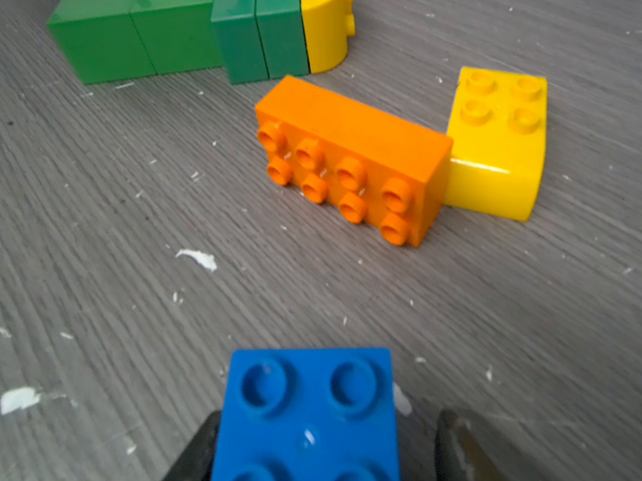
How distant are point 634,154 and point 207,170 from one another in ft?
0.53

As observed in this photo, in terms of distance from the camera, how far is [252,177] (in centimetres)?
15.8

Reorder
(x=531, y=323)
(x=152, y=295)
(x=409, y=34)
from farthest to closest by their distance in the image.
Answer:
(x=409, y=34), (x=152, y=295), (x=531, y=323)

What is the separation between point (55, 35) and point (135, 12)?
0.04 metres

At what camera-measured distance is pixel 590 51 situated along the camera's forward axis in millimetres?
177

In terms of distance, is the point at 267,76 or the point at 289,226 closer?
the point at 289,226

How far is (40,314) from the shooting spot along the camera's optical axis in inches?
5.43

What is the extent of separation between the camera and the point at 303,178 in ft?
0.47

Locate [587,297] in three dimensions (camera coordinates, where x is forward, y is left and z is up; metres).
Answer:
(0.118, -0.077, -0.015)

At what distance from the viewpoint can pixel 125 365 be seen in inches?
4.94

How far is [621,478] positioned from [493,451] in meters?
0.03

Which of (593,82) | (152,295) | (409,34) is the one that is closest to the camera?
(152,295)

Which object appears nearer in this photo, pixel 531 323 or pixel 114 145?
pixel 531 323

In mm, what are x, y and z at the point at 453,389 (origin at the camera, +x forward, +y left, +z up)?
(110, -35, -36)

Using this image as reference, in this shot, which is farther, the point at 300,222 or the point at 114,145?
the point at 114,145

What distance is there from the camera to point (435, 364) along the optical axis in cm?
11.4

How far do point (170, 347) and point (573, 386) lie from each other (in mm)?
111

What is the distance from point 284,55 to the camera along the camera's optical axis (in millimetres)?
180

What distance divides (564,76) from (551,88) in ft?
0.03

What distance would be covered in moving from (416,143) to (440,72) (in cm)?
8.3

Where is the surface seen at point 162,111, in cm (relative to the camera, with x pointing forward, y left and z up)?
(18.7, 7.2, 5.5)

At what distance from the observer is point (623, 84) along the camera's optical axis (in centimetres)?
16.3

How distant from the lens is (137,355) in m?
0.13
